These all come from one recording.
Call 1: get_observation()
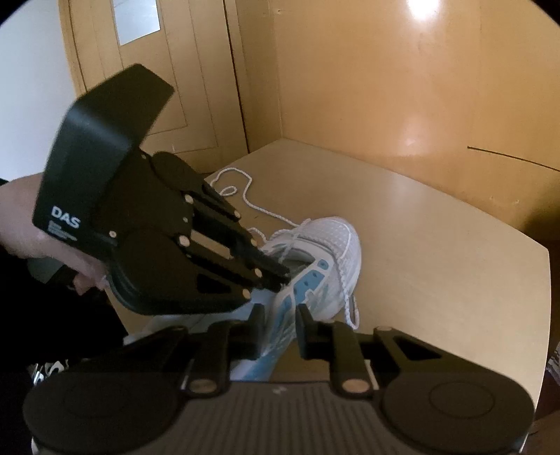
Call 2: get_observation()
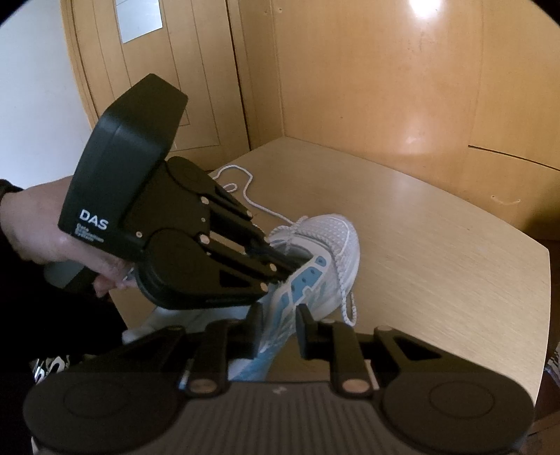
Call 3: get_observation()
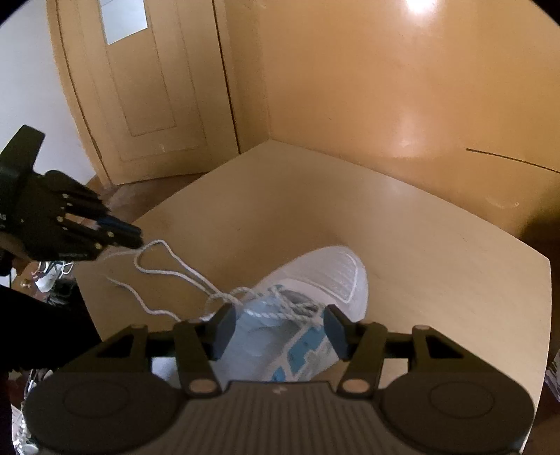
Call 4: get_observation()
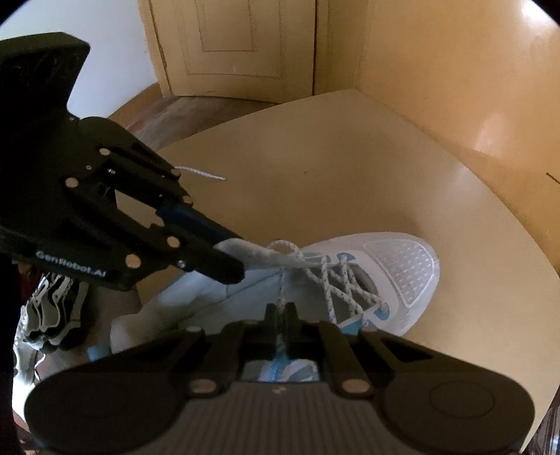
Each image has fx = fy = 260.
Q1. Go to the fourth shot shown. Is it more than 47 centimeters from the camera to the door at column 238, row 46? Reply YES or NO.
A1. YES.

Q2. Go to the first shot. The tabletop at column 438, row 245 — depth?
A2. 31.3 centimeters.

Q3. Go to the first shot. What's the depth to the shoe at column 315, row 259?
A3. 22.5 centimeters.

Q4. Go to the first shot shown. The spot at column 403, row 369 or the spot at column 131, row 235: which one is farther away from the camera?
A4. The spot at column 131, row 235.

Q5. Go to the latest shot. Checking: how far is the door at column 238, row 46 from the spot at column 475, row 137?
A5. 92.0 centimeters.

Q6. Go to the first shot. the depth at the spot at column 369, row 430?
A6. 3.9 centimeters.

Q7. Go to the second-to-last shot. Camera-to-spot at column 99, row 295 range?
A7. 30.0 centimeters.

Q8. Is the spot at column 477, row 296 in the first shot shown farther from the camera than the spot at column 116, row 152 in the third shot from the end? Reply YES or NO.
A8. YES.

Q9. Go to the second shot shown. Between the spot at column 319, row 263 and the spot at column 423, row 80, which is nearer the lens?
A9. The spot at column 319, row 263.

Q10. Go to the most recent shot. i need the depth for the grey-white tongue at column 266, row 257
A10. 15.2 centimeters.

